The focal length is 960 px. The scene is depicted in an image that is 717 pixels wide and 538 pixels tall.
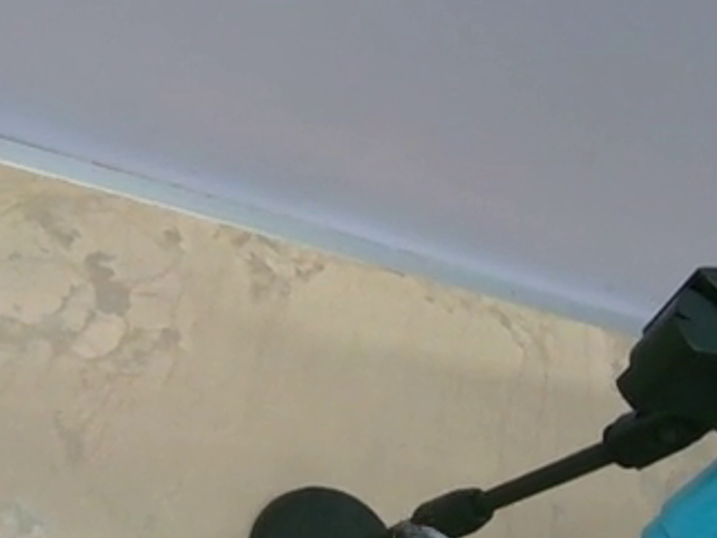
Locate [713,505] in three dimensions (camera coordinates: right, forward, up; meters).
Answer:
(0.142, 0.422, -0.099)

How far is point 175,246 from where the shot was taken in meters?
0.675

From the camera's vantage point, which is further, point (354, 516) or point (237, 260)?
point (237, 260)

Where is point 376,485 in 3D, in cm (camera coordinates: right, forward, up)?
(1.1, 66.9, -15.0)

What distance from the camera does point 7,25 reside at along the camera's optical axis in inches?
22.80

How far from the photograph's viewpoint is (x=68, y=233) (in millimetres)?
630

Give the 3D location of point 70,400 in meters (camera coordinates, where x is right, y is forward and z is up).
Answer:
(-0.177, 0.566, -0.080)

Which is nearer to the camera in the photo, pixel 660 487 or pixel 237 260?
pixel 237 260

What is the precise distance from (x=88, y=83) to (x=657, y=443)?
411 mm

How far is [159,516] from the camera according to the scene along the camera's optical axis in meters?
0.563

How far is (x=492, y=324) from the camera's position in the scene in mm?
820

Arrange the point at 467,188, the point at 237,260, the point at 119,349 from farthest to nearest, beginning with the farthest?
the point at 467,188, the point at 237,260, the point at 119,349

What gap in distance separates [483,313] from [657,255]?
0.155m

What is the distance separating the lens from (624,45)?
2.151ft

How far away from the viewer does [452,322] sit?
2.608 feet

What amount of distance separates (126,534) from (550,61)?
15.65 inches

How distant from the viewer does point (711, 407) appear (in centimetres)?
39.4

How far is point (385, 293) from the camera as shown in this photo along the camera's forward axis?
769 mm

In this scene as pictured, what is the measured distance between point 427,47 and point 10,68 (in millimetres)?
265

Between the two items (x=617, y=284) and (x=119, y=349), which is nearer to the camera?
(x=119, y=349)

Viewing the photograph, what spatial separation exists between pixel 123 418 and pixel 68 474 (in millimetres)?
55

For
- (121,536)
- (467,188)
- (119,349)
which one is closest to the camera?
(121,536)

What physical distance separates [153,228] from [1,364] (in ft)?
0.534
